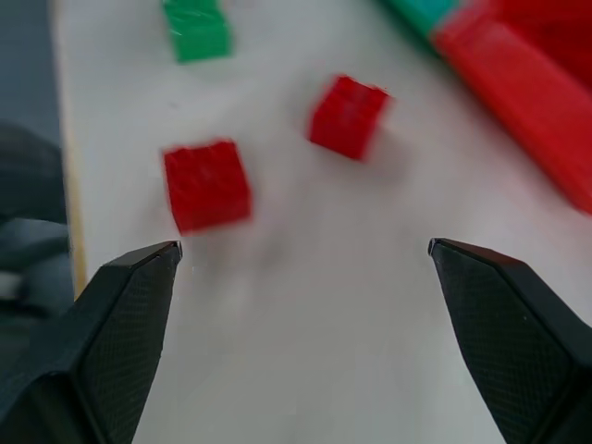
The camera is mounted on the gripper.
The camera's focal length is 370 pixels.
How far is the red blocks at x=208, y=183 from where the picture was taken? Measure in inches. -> Approximately 5.8 in.
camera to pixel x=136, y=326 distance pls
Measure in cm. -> The depth is 7.3 cm.
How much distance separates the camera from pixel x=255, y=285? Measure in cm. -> Pixel x=255, y=285 sits about 14.7 cm away.
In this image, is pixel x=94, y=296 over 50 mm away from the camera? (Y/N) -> Y
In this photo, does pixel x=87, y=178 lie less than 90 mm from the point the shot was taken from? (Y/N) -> N
